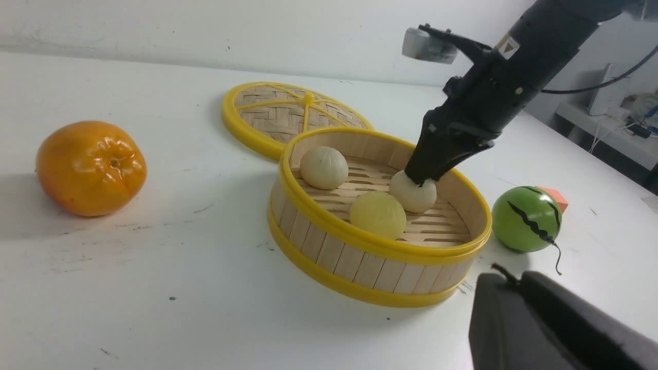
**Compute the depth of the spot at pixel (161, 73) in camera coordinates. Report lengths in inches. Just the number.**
26.9

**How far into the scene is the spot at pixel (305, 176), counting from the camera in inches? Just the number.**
18.9

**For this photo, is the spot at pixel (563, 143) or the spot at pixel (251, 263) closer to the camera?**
spot at pixel (251, 263)

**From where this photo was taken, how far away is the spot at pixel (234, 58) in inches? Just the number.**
30.3

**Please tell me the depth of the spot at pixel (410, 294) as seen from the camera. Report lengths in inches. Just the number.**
16.3

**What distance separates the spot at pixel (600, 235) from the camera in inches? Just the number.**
25.9

